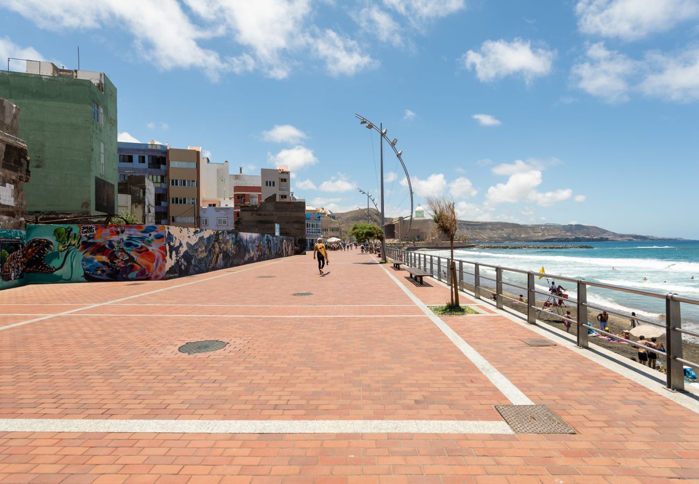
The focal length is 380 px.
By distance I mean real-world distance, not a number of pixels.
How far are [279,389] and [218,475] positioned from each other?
1611 mm

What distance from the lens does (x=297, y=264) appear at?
28.4m

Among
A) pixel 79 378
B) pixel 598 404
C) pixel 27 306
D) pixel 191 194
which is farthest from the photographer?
pixel 191 194

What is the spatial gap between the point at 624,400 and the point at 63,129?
3637 cm

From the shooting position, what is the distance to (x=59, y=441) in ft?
10.8

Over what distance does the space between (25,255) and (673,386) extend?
20.2 metres

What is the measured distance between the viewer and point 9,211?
1418 cm

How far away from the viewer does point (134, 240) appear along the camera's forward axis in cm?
1680

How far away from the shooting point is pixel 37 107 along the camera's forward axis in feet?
94.4

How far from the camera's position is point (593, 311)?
2153 cm

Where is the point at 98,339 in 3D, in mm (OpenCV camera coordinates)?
(-4392, 1705, 6633)

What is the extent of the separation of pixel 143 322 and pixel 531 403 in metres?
7.51

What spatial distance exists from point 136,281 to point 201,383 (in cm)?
1423

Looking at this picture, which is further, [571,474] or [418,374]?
[418,374]

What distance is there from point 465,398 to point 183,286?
13.1 metres

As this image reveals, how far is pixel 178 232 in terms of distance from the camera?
62.1 ft

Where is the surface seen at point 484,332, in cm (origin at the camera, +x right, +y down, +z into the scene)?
(253, 169, 709)

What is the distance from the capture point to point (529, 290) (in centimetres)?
765

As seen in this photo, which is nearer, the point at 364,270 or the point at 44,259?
the point at 44,259

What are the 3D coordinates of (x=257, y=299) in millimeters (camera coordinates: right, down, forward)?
(-2741, 1712, 11352)

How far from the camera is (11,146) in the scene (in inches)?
565

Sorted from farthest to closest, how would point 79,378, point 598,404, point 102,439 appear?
point 79,378 → point 598,404 → point 102,439

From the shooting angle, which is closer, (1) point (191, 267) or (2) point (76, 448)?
(2) point (76, 448)
